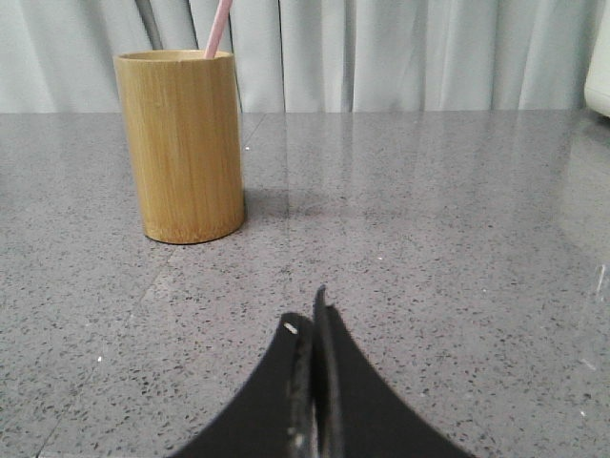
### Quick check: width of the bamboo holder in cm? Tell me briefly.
Looks like 7.6 centimeters.

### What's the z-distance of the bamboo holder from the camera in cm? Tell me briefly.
Close to 32.1 centimeters.

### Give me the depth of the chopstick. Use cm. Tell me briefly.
Close to 30.6 centimeters.

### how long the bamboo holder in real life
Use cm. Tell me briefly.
14.9 centimeters, roughly.

